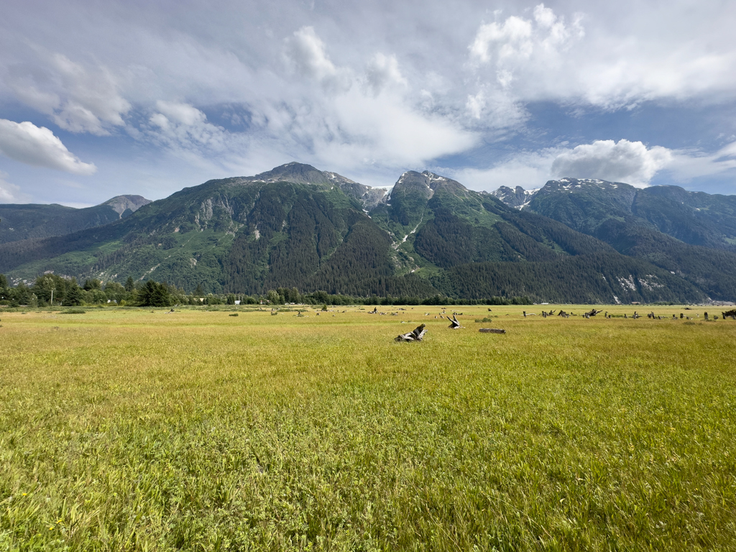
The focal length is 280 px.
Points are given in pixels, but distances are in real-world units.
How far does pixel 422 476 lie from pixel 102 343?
24.1 m

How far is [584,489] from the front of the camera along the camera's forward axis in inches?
157

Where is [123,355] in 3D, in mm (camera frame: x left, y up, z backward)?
(13104, -4265, -15016)

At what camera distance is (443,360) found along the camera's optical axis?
13570 millimetres

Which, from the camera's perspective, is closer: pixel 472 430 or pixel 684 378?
pixel 472 430

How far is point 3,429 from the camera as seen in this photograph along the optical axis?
6.01m

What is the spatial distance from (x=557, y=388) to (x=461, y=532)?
763 cm

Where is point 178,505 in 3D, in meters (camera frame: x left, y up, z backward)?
(2.51, -3.05, -3.71)

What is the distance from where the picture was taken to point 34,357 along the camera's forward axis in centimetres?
1380

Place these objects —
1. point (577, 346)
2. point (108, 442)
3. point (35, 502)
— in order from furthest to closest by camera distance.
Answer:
point (577, 346), point (108, 442), point (35, 502)

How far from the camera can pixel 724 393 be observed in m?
8.38

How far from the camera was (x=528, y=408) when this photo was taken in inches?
284

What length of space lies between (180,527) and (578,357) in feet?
54.5

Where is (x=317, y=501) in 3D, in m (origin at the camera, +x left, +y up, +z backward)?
(0.70, -3.11, -3.86)

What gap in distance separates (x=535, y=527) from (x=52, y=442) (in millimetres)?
8247

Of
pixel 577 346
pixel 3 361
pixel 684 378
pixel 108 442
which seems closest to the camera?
pixel 108 442

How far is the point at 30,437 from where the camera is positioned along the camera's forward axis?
5629 millimetres

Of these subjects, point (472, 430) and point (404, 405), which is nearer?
point (472, 430)

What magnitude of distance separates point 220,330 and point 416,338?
846 inches

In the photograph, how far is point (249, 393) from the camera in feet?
28.4

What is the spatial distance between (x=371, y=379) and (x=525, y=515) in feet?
22.9

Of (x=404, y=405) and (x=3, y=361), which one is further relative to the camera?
(x=3, y=361)

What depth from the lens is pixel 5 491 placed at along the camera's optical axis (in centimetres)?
364
